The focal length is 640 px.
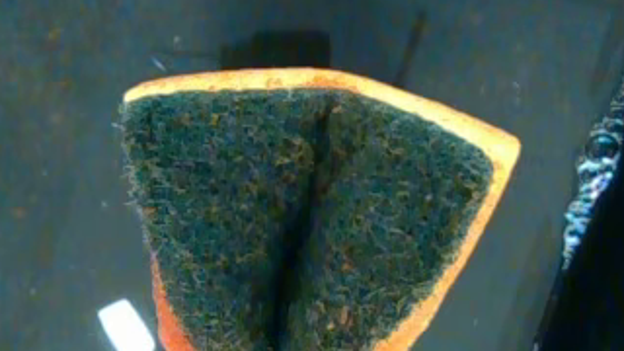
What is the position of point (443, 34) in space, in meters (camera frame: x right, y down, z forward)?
(0.034, -0.037, 0.168)

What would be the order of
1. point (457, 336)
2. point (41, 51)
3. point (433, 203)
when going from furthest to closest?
point (457, 336)
point (41, 51)
point (433, 203)

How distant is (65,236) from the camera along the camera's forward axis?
6.69 inches

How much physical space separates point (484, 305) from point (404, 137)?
99 millimetres

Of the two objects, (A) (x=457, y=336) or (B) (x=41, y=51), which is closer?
(B) (x=41, y=51)

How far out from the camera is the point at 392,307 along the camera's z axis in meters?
0.093

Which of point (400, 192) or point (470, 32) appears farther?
point (470, 32)

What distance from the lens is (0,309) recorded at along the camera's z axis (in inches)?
6.78

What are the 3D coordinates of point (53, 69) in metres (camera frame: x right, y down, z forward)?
(-0.068, -0.028, 0.162)

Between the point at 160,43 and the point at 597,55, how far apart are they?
0.115 metres

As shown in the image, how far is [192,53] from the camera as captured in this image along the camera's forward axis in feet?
0.539

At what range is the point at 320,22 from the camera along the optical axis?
0.543 ft

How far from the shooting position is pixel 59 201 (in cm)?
16.8

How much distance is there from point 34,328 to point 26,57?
75 mm

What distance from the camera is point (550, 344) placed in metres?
0.179

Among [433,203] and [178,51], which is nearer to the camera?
[433,203]

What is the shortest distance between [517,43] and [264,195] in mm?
103

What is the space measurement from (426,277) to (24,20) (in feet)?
0.411

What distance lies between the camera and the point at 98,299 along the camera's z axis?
0.174m

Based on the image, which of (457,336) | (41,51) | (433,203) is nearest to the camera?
(433,203)

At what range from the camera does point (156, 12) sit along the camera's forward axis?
0.162 meters

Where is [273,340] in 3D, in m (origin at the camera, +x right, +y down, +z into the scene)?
(-0.006, 0.024, 0.091)

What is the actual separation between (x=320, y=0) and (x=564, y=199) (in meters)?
0.085
